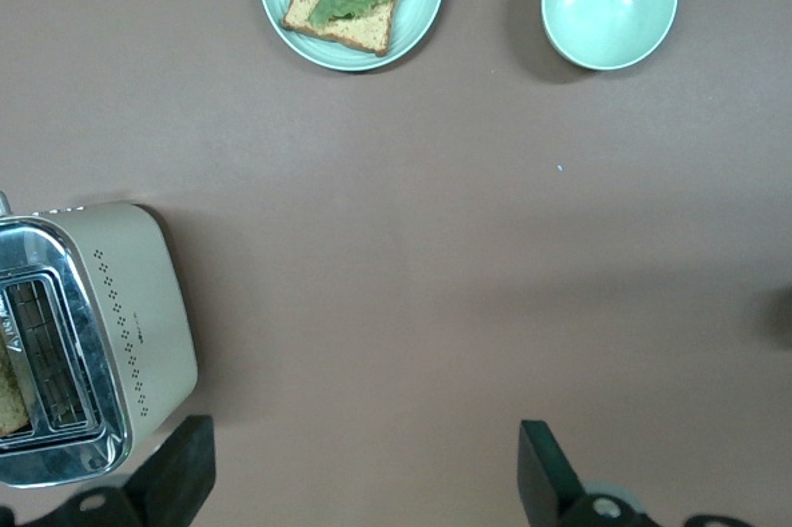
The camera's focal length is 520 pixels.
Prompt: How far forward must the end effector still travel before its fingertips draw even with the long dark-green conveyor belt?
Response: no long dark-green conveyor belt in this image

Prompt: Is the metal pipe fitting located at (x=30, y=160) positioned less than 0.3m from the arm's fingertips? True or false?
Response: not in this picture

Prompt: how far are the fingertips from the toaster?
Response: around 0.388m

